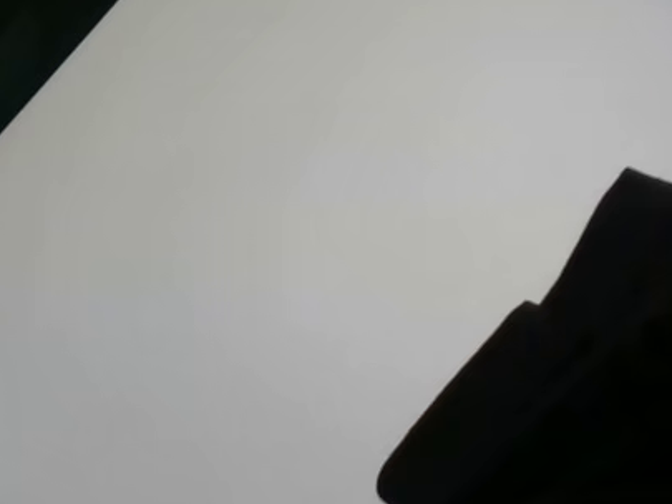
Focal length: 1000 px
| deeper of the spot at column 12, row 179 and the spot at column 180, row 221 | The spot at column 12, row 179. |
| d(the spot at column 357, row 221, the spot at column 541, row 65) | 7 cm. |
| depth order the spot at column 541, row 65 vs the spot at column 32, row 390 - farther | The spot at column 32, row 390. |
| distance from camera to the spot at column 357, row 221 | 32 cm. |
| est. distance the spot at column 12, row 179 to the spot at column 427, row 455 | 31 cm. |
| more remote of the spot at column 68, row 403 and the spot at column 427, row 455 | The spot at column 68, row 403. |
